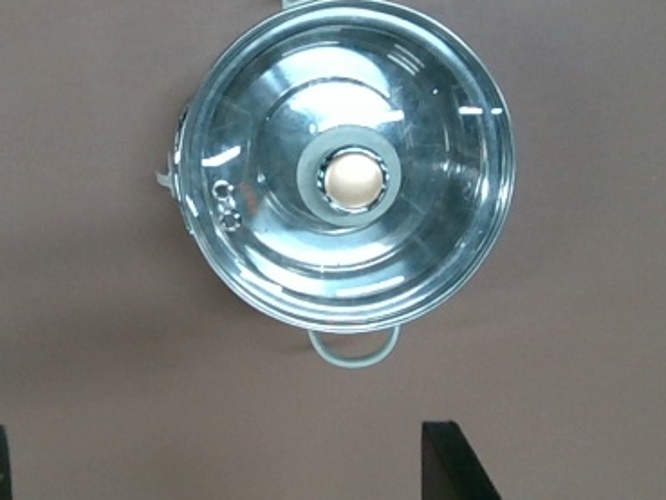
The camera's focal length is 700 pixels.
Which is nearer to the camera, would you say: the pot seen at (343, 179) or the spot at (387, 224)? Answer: the pot seen at (343, 179)
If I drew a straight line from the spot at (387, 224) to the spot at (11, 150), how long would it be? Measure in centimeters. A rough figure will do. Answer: roughly 34 cm
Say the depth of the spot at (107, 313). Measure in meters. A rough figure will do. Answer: roughly 0.64 m
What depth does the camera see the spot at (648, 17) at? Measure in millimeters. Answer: roughly 617 mm
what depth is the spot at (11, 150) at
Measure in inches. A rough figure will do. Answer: roughly 24 in
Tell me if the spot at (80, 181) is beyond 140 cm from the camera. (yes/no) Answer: no
